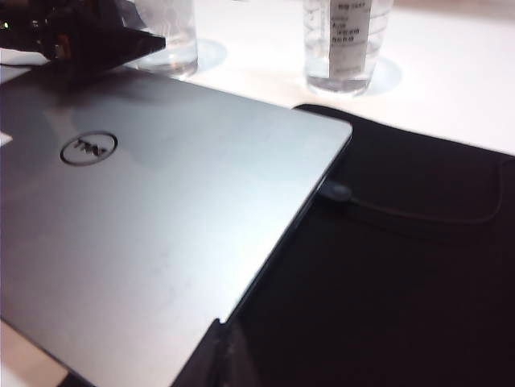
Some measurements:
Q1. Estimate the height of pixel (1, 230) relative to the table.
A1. Its height is 2.1 centimeters.

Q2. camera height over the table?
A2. The camera is at 18.1 centimeters.

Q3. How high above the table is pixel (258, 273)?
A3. Its height is 2.0 centimeters.

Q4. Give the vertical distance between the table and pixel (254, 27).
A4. Its height is 0.0 centimeters.

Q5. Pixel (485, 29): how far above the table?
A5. Its height is 0.0 centimeters.

